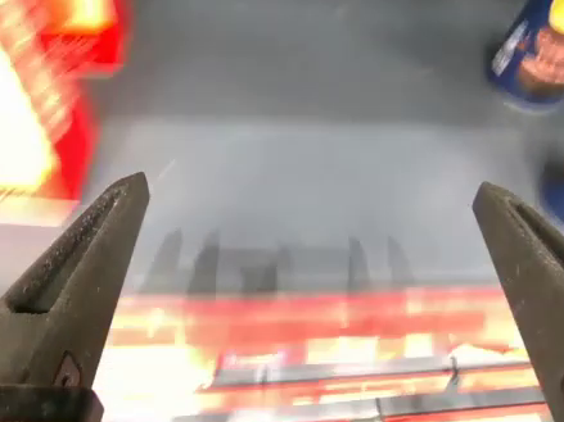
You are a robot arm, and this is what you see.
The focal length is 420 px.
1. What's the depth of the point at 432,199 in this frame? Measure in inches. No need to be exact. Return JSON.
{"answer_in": 11}
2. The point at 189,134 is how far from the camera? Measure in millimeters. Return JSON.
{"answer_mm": 280}
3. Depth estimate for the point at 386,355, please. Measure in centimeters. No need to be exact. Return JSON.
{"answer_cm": 23}
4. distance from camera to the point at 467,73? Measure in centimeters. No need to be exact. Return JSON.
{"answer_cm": 35}
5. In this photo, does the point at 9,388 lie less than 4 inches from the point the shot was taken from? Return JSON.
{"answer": true}
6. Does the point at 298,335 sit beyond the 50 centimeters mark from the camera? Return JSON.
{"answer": false}
